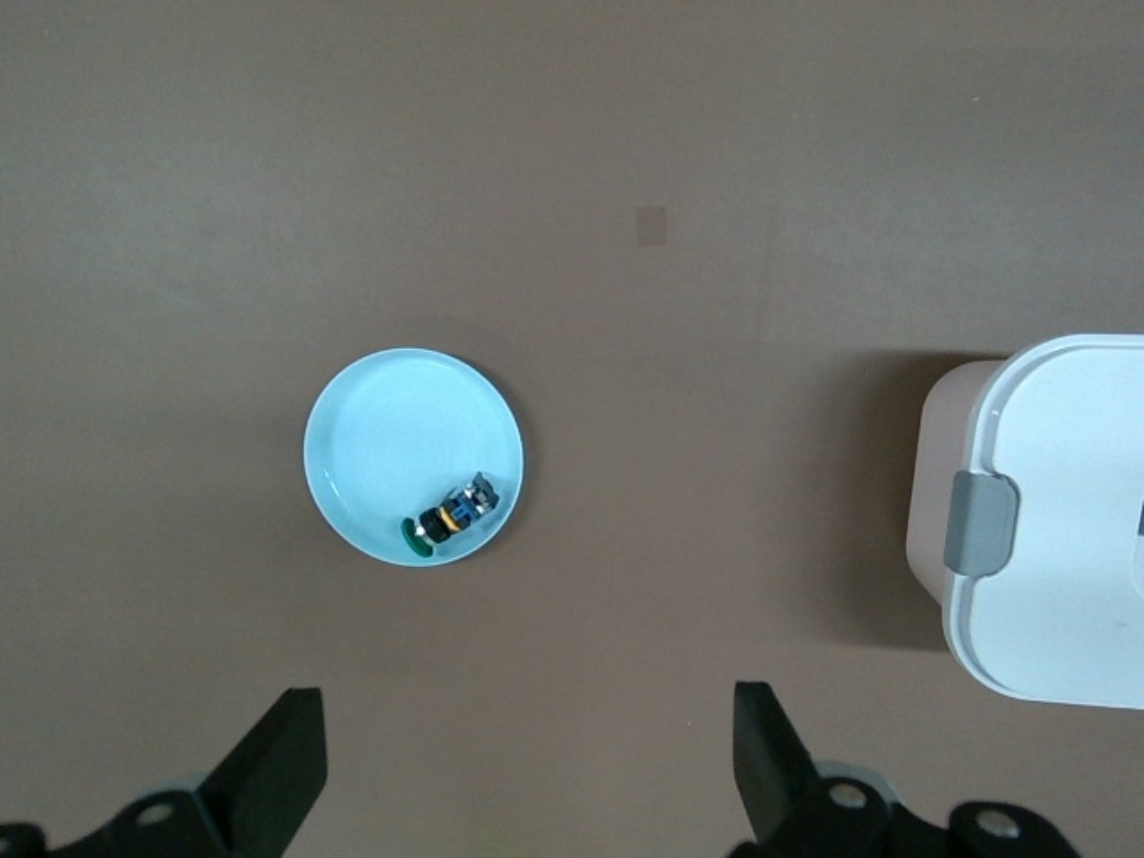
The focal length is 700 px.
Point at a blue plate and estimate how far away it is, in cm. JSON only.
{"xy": [385, 449], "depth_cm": 60.0}
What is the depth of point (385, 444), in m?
0.600
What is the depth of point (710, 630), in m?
0.613
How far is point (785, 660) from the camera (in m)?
0.614
